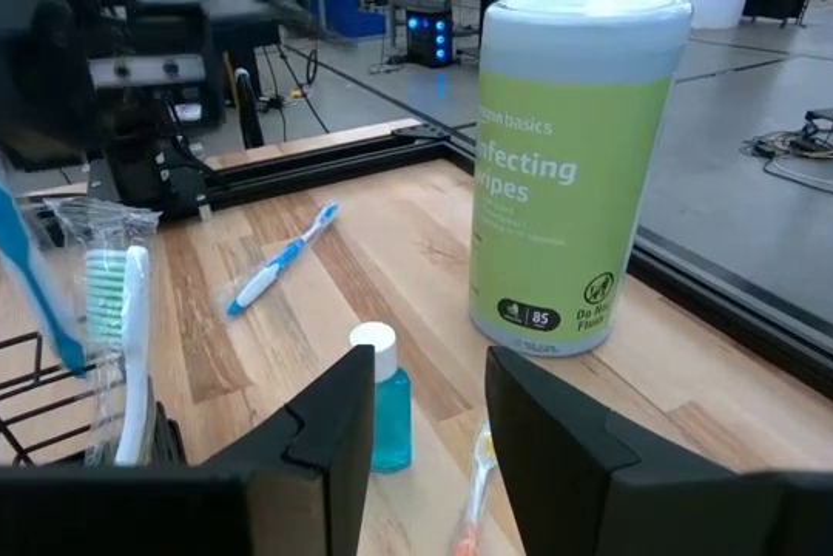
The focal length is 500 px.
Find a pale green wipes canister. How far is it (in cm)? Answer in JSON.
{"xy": [579, 54], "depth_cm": 23.9}
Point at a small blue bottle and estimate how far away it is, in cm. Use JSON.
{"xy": [394, 403], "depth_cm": 25.2}
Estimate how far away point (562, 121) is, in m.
0.257
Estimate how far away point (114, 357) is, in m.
0.143
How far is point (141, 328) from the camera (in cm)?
14.2
